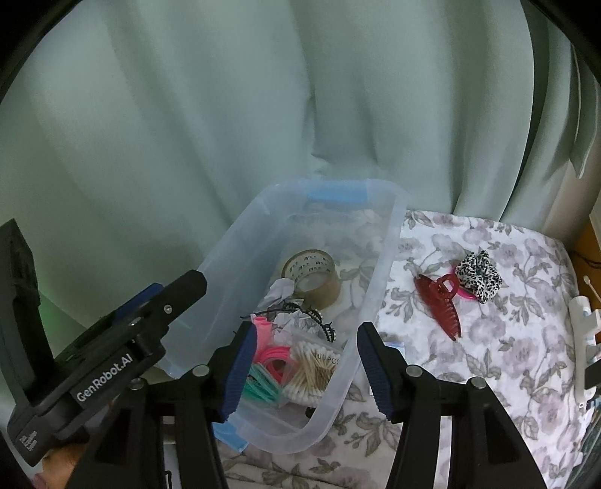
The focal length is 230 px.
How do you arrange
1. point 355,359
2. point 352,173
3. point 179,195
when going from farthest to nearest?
1. point 352,173
2. point 179,195
3. point 355,359

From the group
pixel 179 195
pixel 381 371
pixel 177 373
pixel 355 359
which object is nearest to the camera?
pixel 381 371

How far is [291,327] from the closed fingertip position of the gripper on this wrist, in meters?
0.18

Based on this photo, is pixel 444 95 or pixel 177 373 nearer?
pixel 177 373

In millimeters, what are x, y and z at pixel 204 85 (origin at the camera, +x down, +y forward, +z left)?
(-280, 255, 155)

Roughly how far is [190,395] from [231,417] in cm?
10.9

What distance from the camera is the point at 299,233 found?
0.40 meters

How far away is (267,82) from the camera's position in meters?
0.28

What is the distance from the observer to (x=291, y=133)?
36.6cm

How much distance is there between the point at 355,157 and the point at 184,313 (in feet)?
1.25

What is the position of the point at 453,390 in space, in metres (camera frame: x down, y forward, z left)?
(0.047, 0.064, -0.056)

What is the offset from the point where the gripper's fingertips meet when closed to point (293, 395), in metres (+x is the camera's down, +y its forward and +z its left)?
(0.104, 0.091, 0.012)

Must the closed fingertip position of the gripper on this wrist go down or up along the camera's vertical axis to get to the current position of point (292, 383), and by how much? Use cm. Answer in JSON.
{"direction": "down", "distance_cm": 9.4}

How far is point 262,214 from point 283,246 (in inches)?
2.93

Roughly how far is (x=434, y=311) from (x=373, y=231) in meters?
0.21

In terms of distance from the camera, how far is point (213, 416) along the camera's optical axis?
0.06 m

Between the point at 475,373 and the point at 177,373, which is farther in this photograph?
the point at 475,373

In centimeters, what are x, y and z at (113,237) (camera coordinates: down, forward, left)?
(-3.6, 23.6, 26.2)

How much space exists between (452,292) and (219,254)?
0.31 m

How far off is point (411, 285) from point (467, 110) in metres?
0.30

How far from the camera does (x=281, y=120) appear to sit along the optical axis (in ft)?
1.11

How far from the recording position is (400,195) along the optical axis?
0.797 feet

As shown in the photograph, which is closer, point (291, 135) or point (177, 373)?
point (177, 373)

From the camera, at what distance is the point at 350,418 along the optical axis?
0.815 ft

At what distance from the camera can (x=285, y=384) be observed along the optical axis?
23.1cm

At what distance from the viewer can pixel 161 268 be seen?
0.32m

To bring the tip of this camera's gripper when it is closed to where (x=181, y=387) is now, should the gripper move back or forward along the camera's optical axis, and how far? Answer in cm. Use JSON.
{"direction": "back", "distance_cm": 6.1}
